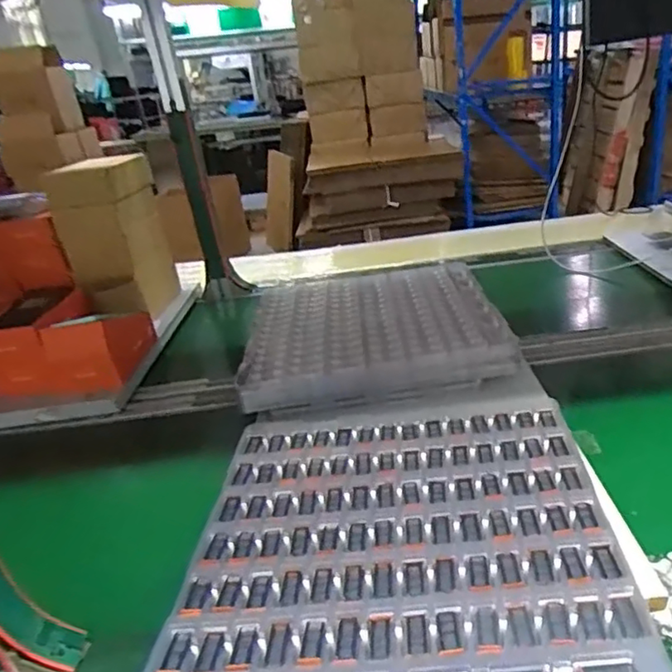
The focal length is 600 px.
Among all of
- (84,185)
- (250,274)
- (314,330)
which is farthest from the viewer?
(250,274)

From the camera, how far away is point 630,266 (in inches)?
46.34

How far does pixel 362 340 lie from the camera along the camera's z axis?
34.09 inches

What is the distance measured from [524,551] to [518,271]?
0.955 meters

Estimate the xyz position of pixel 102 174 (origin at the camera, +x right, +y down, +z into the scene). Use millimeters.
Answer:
(-392, -274, 1103)

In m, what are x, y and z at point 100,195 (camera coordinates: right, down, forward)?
(-0.401, -0.242, 1.116)

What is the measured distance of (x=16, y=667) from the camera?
0.538 metres

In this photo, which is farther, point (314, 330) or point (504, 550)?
point (314, 330)

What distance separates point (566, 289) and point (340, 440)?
85.6 centimetres

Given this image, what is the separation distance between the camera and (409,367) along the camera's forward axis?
2.564 feet

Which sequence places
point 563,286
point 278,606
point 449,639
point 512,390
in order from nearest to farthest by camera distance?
point 449,639 < point 278,606 < point 512,390 < point 563,286

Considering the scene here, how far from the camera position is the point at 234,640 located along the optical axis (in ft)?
1.602

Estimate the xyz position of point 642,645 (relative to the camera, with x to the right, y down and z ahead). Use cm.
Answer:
(22.8, 23.1, 40.6)

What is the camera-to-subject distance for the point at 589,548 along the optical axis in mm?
496

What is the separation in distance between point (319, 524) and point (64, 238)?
0.749m

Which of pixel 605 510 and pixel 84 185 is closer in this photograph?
pixel 605 510

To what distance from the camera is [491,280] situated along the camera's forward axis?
53.95 inches

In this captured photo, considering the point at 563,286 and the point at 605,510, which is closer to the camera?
the point at 605,510

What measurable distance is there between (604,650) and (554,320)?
1051mm

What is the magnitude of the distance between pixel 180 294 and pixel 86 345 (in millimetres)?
420

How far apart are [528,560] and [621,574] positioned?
0.255ft

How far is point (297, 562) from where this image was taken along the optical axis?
21.74 inches

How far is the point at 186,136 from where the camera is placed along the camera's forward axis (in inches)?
47.94
